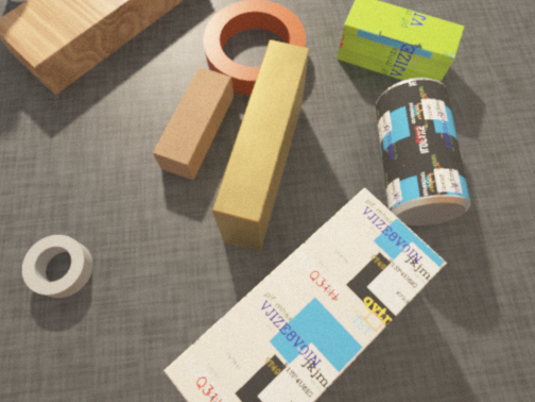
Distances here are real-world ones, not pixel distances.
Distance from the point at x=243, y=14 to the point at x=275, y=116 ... 0.188 metres
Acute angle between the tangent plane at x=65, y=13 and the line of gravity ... 90 degrees
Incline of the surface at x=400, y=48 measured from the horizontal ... 89 degrees
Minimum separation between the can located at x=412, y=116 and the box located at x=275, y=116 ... 0.072 metres
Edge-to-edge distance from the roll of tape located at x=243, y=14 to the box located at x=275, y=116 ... 0.007 metres
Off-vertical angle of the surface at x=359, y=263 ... 90 degrees
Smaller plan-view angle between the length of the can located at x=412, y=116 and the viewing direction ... 1 degree
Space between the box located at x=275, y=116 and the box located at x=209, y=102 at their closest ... 0.038 metres
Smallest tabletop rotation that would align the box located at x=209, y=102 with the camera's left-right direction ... 70 degrees
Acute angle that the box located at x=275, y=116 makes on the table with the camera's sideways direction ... 75 degrees
